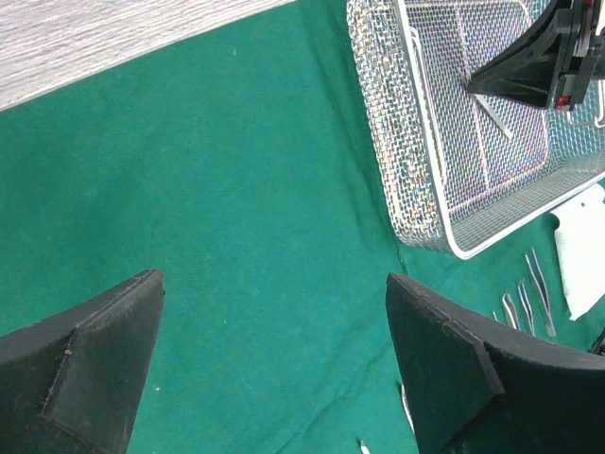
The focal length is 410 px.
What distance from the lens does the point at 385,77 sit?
0.335 m

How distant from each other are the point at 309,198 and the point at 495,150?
27.8 centimetres

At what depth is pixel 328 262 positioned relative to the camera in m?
0.350

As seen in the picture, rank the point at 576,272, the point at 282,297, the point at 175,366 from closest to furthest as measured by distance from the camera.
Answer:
1. the point at 175,366
2. the point at 282,297
3. the point at 576,272

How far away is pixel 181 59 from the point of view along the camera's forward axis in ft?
0.901

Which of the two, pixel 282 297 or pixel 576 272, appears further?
pixel 576 272

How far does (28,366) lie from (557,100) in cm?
45.6

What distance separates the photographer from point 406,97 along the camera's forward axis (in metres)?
0.323

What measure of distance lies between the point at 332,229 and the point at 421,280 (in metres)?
0.126

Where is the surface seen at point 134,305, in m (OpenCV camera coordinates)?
(-0.049, 0.023, 0.117)

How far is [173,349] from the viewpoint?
272 mm

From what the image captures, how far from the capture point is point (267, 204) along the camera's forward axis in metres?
0.315

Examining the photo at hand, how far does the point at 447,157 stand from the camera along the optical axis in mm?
439

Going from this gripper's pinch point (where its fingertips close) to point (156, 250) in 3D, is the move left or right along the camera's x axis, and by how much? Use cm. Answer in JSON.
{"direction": "left", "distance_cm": 8.6}

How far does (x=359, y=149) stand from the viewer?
1.209 ft

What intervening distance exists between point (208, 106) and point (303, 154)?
0.285 ft

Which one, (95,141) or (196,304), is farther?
(196,304)

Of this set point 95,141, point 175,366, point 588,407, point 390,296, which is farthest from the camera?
point 175,366

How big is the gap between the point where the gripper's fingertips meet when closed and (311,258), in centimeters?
19.2

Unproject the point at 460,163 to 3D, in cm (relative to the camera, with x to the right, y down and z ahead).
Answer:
(17.1, -6.9, 45.2)

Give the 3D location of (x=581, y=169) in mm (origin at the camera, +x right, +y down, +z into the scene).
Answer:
(358, -74, 542)

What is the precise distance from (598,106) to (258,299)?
0.487 meters

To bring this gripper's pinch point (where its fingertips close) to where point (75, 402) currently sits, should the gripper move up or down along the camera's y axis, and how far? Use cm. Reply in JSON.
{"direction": "down", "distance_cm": 1.8}

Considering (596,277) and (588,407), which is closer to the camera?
(588,407)

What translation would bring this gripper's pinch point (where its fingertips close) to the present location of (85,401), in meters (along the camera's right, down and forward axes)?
(-0.037, 0.020, -0.062)

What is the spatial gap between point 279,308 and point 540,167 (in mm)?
426

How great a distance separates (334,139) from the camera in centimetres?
35.1
